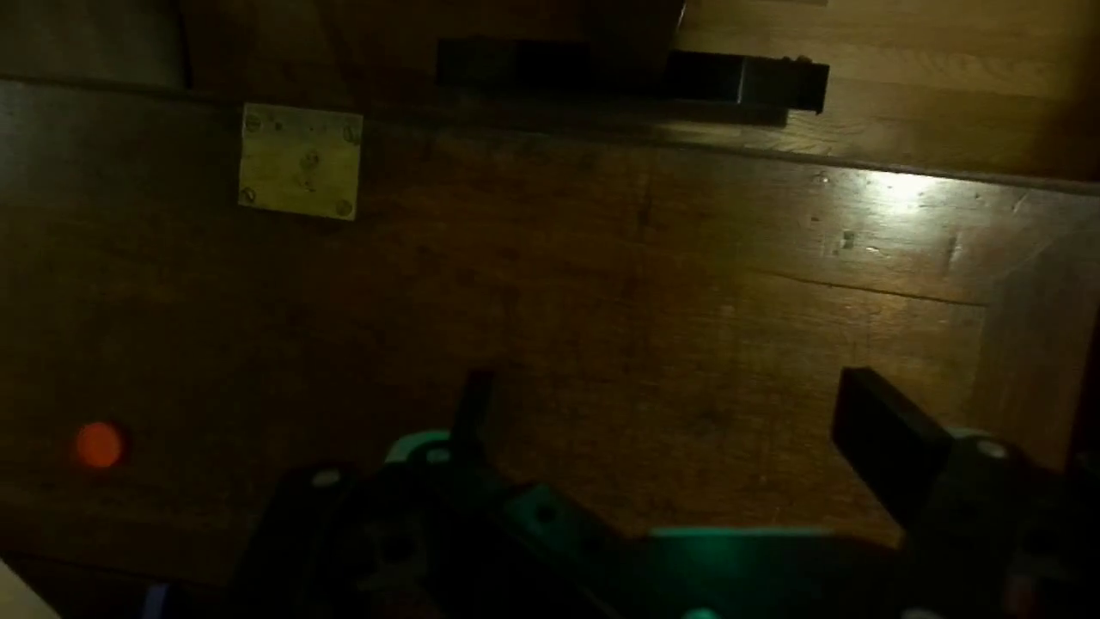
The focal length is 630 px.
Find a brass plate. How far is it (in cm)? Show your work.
Position in the image: (301, 161)
Edge pixels: (240, 156), (358, 167)
Apparent size = sqrt((358 - 240)^2 + (167 - 156)^2) = 119 px
True size ≈ 7.9 cm
Distance = focal length * true size / apparent size = 630 * 7.9 / 119 = 41.8 cm
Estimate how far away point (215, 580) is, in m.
0.443
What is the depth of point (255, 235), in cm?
41.2
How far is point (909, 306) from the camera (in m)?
0.385
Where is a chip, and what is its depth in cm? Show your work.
Position in the image: (100, 445)
Edge pixels: (99, 421), (99, 468)
Apparent size = 468 - 421 = 47 px
True size ≈ 3.3 cm
Distance = focal length * true size / apparent size = 630 * 3.3 / 47 = 44.2 cm
